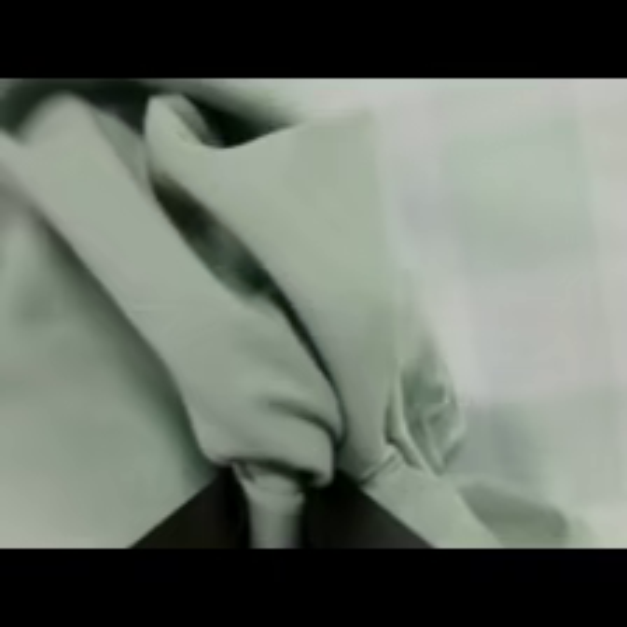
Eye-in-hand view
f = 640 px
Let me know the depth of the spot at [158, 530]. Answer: 138mm
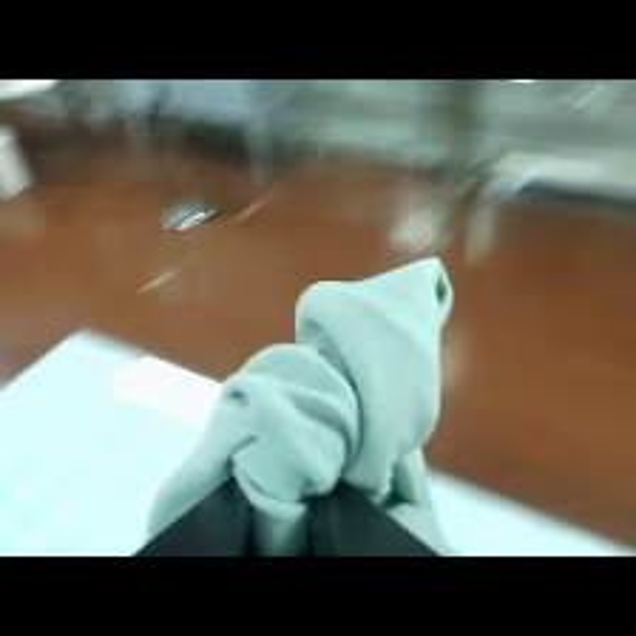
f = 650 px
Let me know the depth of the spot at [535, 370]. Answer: 936mm
